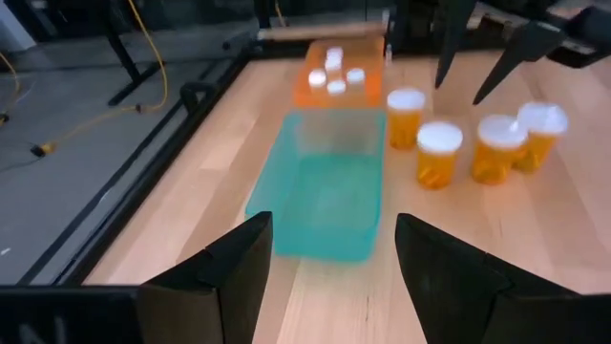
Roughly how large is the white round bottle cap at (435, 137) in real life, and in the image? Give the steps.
Real span ~ 4.5 cm
Edges: (417, 137), (462, 137)
Apparent span = 462 - 417 = 45 px
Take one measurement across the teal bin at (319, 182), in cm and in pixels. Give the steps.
Real span ~ 14.8 cm
Edges: (258, 179), (380, 186)
Apparent span = sqrt((380 - 258)**2 + (186 - 179)**2) = 122 px
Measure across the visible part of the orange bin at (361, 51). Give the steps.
Real span ~ 12.7 cm
Edges: (300, 72), (382, 72)
Apparent span = 382 - 300 = 82 px
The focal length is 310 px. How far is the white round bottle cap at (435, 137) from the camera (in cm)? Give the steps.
Depth = focal length * real span / apparent span = 310 * 4.5 / 45 = 31.0 cm
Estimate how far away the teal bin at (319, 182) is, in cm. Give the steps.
Depth = focal length * real span / apparent span = 310 * 14.8 / 122 = 37.6 cm
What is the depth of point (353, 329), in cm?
27.0
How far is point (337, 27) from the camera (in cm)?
73.6
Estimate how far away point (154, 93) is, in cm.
259.2
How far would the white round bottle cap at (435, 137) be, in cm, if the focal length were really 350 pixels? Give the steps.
Depth = focal length * real span / apparent span = 350 * 4.5 / 45 = 35.0 cm
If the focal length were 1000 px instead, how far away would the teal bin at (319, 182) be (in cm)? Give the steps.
Depth = focal length * real span / apparent span = 1000 * 14.8 / 122 = 121.3 cm
